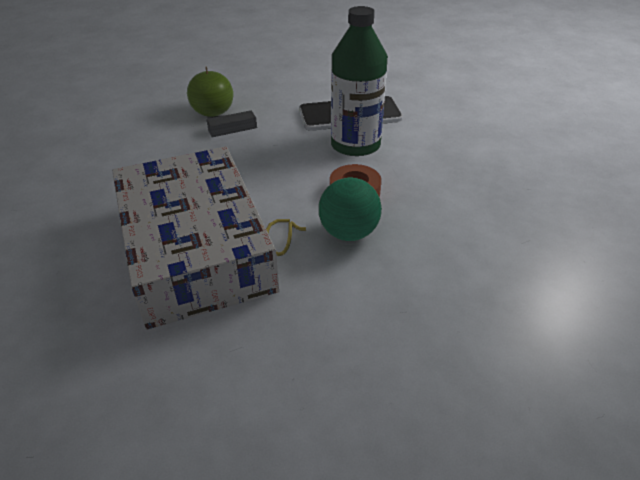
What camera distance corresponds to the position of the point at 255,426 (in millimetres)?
414

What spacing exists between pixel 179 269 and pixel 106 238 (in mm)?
164

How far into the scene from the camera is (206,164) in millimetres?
582

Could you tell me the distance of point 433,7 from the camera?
3.668 ft

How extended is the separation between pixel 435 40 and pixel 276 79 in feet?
1.07

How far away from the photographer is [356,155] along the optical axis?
0.70 meters

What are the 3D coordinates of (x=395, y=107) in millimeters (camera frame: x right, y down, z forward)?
(110, -194, 778)

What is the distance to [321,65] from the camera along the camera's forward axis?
0.91 m

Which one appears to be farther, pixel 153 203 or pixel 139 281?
pixel 153 203

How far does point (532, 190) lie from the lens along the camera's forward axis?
0.64m

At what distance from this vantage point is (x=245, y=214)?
517mm

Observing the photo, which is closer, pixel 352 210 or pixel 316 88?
pixel 352 210

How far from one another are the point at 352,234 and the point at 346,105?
0.638ft

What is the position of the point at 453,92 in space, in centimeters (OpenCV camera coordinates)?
(20.8, -23.0, 83.0)

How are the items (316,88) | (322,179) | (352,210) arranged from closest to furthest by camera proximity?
(352,210), (322,179), (316,88)

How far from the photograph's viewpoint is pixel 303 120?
754 millimetres

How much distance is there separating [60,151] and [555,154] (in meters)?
0.66
